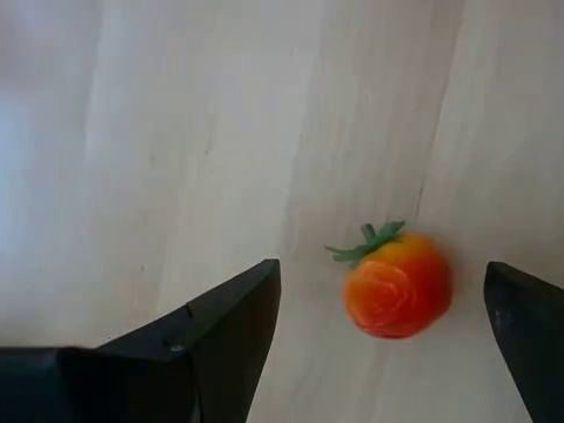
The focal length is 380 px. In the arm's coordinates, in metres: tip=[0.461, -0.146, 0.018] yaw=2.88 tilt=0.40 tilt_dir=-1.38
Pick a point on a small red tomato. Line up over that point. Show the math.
Small red tomato: pixel (397, 288)
Going straight down, the gripper lands at: (374, 282)
Error right in the picture ≈ 0.006 m
Error up in the picture ≈ 0.000 m
Picture right, in the arm's axes = (cos(yaw), sin(yaw)) = (cos(2.88), sin(2.88)) = (-0.966, 0.259)
Picture up, in the arm's axes = (-sin(yaw), cos(yaw)) = (-0.259, -0.966)
Move = error right * picture right + error up * picture up = 0.006 * (-0.966, 0.259) + 0.000 * (-0.259, -0.966) = (-0.006, 0.002) m
Target = tip + move = (0.461, -0.146) + (-0.006, 0.002) = (0.455, -0.144) m
Distance to move = sqrt((-0.006)^2 + 0.002^2) = 0.006 m
Lined up to begin with (within 0.02 m)? 0.006 < 0.02, so yes
